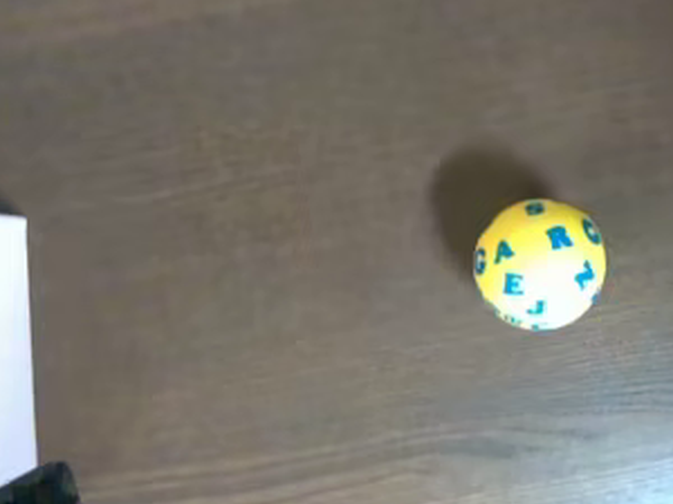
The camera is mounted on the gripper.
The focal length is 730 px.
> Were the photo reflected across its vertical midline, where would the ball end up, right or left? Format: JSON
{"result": "left"}
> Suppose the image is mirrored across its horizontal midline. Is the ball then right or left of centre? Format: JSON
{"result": "right"}
